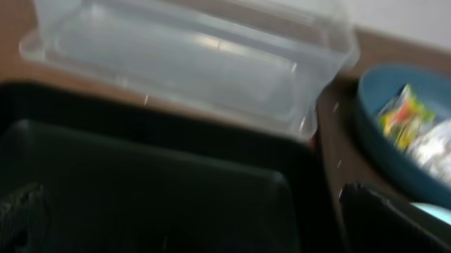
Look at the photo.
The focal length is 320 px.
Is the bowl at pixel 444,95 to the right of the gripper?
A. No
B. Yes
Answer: B. Yes
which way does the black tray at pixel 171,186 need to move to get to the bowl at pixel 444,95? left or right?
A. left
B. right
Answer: B. right
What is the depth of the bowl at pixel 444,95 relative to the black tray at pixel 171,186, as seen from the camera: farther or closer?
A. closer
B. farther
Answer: B. farther
